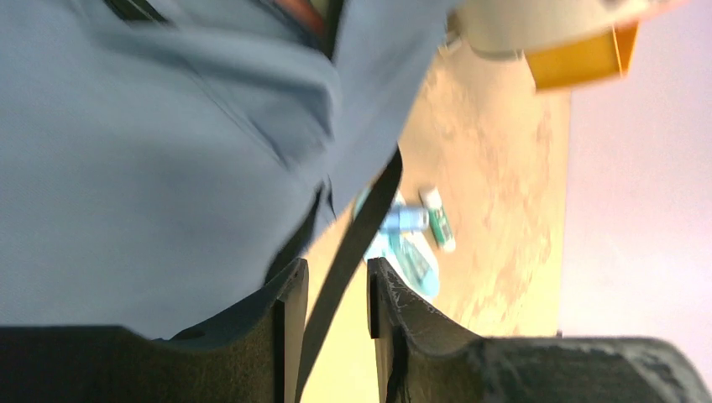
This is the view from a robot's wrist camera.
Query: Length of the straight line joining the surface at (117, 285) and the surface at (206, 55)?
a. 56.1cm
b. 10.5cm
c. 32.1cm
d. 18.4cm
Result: b
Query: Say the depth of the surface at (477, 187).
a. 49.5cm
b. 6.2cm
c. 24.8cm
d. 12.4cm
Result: a
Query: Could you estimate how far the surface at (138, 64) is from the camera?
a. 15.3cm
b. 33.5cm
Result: a
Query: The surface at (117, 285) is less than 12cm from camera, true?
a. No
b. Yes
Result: a
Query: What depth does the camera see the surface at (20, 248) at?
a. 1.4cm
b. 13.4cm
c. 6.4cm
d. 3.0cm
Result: b
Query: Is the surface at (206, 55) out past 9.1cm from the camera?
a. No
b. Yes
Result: b
